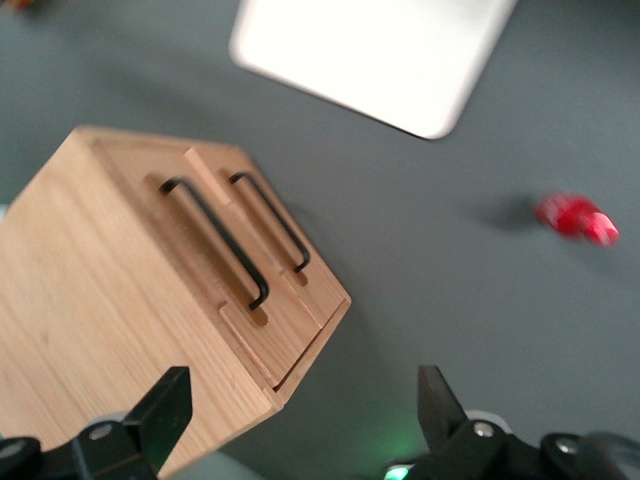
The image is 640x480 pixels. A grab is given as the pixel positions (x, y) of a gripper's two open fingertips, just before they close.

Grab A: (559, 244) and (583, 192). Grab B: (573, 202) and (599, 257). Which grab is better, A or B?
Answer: B

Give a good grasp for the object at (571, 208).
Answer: [[575, 251], [603, 198]]

